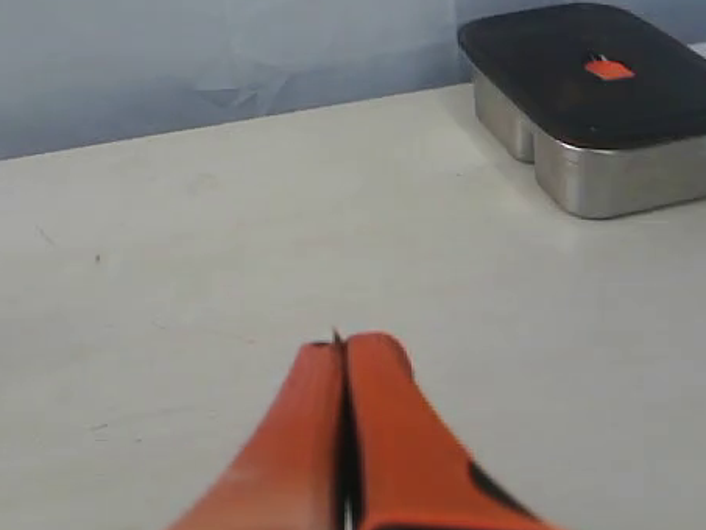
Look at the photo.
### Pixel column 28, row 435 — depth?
422 mm

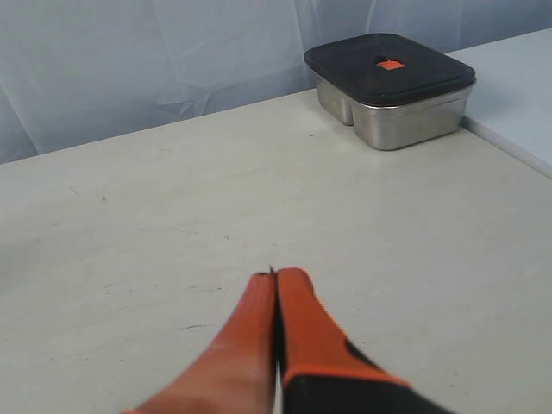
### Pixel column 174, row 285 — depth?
370 mm

